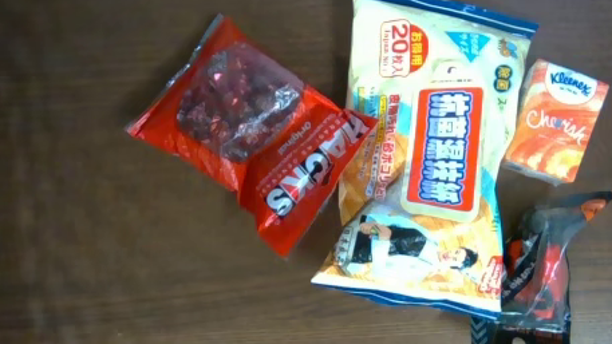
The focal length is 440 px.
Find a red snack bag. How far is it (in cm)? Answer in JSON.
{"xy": [239, 117], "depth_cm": 30.0}
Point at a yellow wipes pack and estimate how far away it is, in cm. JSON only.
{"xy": [437, 55], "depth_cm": 29.6}
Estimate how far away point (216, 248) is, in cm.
33.6
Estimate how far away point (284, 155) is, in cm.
30.3
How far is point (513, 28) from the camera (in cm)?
31.4
